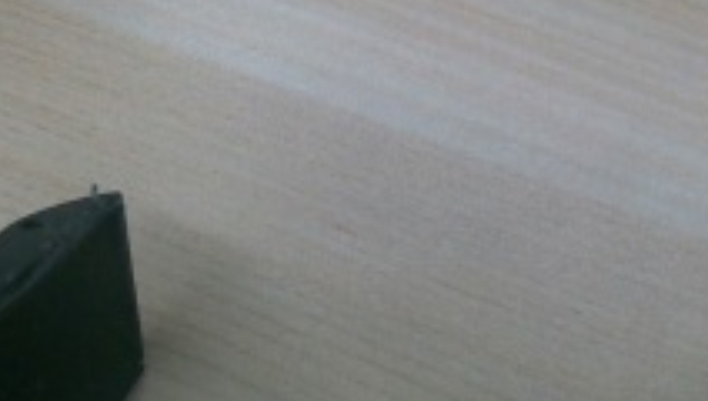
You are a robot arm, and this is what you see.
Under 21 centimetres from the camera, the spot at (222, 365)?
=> Yes
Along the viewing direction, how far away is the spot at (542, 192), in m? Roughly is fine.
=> About 0.11 metres
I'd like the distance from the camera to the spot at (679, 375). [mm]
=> About 94 millimetres
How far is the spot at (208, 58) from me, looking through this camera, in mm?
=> About 123 millimetres
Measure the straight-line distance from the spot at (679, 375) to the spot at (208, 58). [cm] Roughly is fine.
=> About 9 centimetres
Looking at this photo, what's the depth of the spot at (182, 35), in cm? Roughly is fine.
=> About 13 centimetres
